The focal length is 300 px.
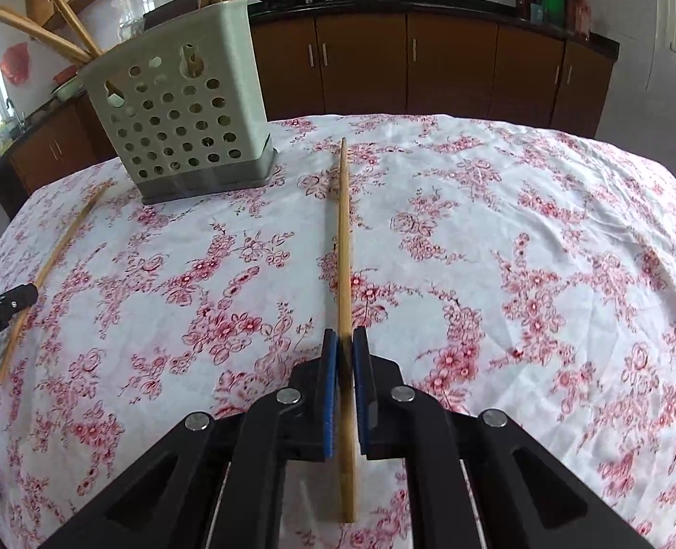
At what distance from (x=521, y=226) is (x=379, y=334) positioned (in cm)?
12.7

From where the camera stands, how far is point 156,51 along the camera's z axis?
0.120 metres

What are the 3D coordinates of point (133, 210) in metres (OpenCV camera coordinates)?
(-0.189, -0.057, 0.223)

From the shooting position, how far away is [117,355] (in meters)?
0.133

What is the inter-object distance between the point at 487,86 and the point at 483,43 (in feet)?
0.712

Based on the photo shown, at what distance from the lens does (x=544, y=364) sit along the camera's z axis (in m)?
0.112

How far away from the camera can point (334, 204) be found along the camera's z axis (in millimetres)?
196

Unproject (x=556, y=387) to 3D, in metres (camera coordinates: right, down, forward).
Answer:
(0.101, 0.054, 0.104)

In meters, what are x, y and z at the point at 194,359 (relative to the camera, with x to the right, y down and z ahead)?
(-0.071, 0.043, 0.132)

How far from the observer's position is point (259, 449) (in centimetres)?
6.0

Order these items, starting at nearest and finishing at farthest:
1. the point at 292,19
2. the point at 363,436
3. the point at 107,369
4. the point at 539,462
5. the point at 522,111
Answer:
1. the point at 539,462
2. the point at 363,436
3. the point at 107,369
4. the point at 292,19
5. the point at 522,111

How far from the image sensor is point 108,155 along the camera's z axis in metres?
1.343

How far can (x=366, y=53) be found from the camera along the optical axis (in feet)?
3.250

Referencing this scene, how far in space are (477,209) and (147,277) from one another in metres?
0.228

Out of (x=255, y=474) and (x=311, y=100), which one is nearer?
(x=255, y=474)

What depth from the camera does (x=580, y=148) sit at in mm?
249

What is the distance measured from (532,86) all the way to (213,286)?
1575 mm

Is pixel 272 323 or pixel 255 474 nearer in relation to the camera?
pixel 255 474

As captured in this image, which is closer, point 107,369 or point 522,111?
point 107,369

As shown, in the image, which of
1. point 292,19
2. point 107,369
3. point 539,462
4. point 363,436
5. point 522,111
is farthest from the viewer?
point 522,111

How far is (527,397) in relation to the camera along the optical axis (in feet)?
0.343

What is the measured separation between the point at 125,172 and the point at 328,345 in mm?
342

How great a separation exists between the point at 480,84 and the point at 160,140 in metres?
1.388
